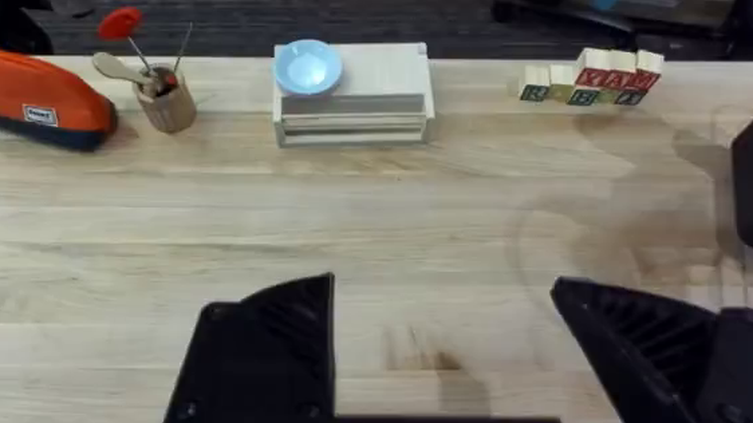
How wide does the light blue dish measure? Use a full sentence.

The width across the light blue dish works out to 7.9 centimetres.

